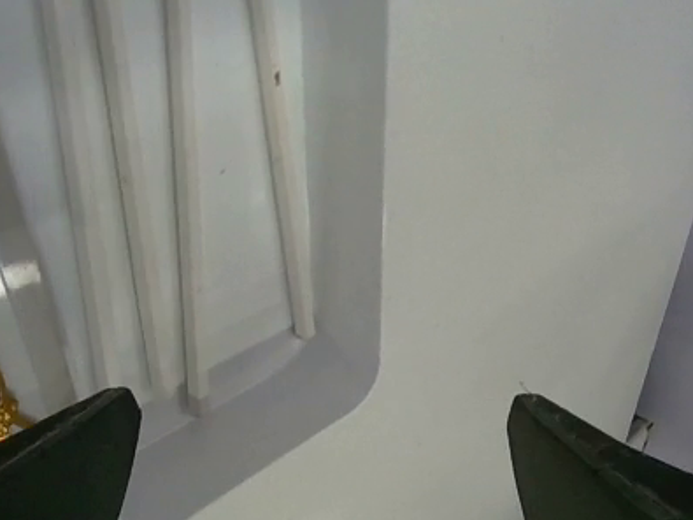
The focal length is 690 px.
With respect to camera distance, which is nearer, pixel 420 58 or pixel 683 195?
pixel 420 58

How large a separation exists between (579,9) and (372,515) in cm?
26.2

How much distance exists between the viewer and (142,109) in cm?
17.9

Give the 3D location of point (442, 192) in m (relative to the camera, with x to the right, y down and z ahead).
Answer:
(0.040, -0.027, 0.285)

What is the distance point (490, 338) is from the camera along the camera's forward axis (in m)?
0.367

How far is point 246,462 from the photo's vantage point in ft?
0.705

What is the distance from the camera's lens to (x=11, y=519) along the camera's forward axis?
93 mm

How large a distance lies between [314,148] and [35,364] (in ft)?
0.345

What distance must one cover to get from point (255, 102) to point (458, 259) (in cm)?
14.4

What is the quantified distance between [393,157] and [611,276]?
10.12 inches

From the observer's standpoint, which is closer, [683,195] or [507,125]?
[507,125]

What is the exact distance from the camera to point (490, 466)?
440 millimetres

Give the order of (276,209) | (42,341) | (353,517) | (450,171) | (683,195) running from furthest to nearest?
(683,195) > (353,517) > (450,171) > (276,209) > (42,341)

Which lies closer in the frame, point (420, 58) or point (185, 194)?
point (185, 194)

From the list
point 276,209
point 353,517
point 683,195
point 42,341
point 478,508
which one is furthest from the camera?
point 683,195

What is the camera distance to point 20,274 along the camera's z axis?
0.552 feet

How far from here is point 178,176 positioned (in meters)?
0.192

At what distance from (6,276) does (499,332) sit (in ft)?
0.873

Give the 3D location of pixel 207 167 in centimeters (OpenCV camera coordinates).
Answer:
(-4.0, -2.6, 20.0)

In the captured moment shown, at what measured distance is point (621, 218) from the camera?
0.428m

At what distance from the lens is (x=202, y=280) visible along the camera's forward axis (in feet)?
0.698

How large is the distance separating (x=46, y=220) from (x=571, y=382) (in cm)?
40.2

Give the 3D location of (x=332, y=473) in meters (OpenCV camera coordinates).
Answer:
(-0.007, 0.099, 0.311)
